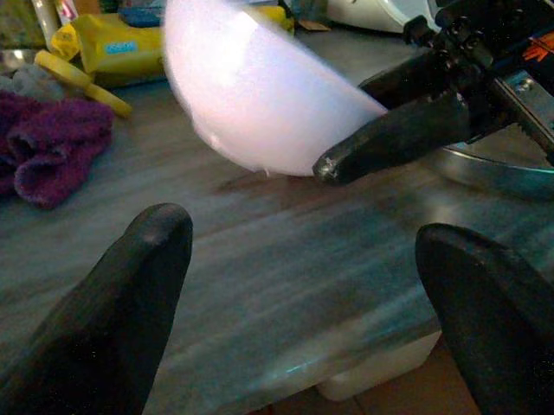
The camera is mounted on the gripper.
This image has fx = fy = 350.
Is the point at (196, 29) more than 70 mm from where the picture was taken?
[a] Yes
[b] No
a
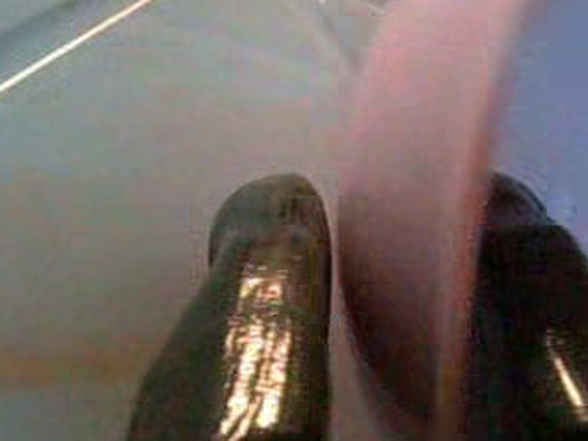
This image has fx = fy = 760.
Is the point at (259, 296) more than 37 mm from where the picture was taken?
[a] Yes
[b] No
a
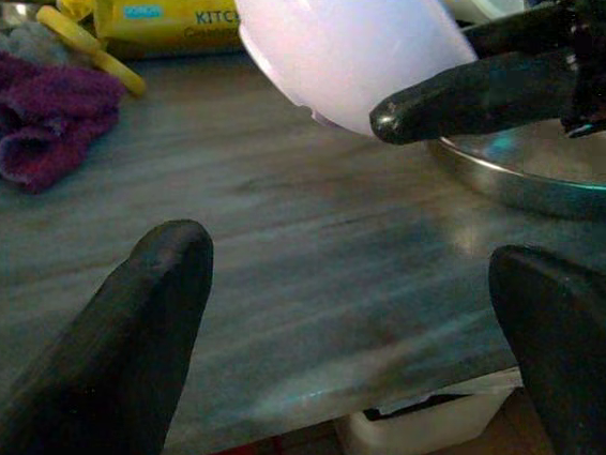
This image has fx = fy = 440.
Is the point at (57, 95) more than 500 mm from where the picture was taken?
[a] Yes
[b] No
b
